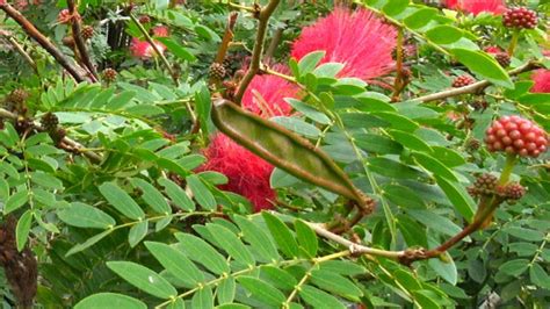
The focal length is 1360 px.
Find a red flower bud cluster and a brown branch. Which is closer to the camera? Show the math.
Red flower bud cluster: at (516, 136), depth: about 64.6 cm
Brown branch: at (475, 85), depth: about 83.0 cm
Comparison: 64.6 < 83.0
Closer to the camera: red flower bud cluster
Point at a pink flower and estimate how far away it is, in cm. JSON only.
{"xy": [240, 157], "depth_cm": 76.1}
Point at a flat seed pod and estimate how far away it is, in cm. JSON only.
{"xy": [284, 150], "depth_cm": 68.3}
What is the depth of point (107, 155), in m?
0.782
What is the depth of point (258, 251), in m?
0.657
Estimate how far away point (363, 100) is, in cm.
74.2
